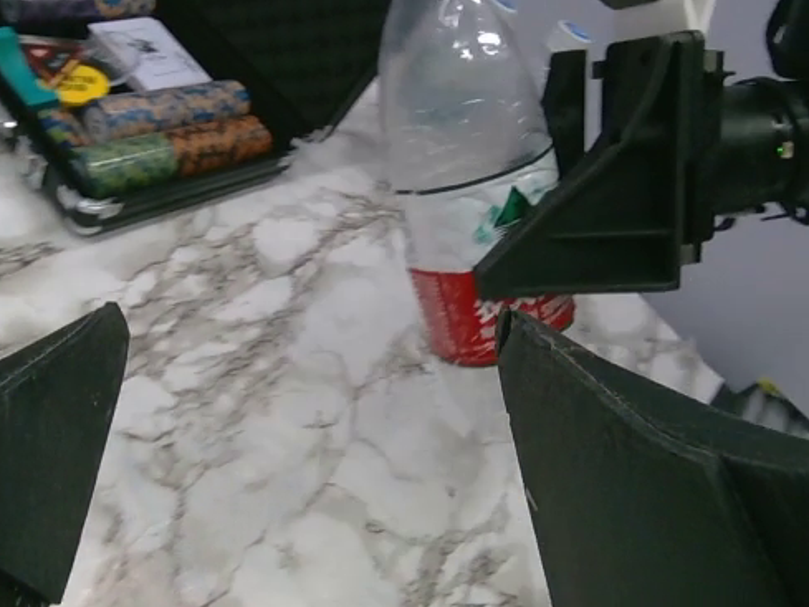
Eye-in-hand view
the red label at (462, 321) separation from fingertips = 14.7 centimeters
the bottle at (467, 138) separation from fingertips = 13.4 centimeters
